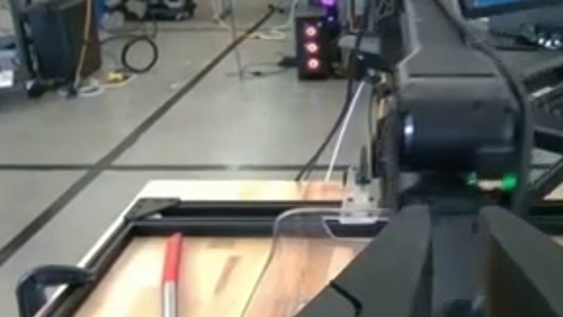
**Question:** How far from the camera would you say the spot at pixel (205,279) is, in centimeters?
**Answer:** It's roughly 66.5 cm from the lens.

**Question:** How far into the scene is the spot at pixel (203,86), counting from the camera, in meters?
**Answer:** Close to 3.471 m.

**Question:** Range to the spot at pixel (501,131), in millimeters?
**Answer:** It's roughly 297 mm from the lens.

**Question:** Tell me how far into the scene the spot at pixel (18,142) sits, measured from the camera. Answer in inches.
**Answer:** Its depth is about 117.4 in.

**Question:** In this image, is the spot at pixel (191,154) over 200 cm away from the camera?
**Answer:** Yes

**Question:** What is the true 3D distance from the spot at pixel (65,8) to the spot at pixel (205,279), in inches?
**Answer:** I get 131.9 in.

